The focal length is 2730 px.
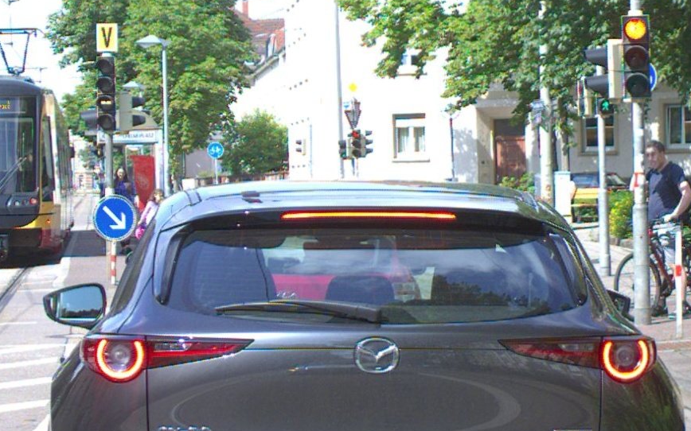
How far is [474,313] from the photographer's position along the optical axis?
7.80m

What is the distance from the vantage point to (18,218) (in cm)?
4857

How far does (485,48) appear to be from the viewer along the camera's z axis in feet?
249

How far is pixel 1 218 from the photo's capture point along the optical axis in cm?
4860

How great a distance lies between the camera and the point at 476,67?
76.3 metres

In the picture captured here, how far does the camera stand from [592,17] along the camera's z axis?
156 feet
